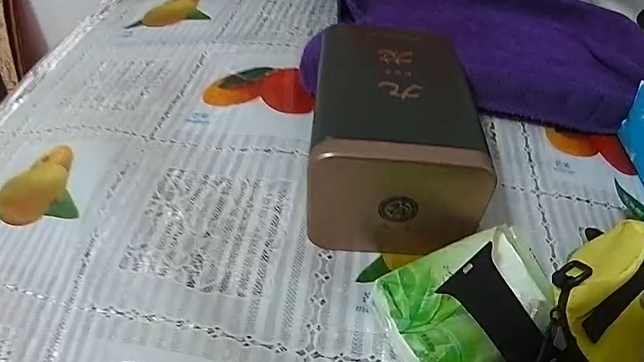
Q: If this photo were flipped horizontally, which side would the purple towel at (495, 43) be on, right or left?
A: left
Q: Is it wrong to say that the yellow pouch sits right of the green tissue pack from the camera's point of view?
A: no
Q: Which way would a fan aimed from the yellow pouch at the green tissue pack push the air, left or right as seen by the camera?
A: left
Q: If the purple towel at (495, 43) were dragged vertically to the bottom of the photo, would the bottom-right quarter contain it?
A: yes
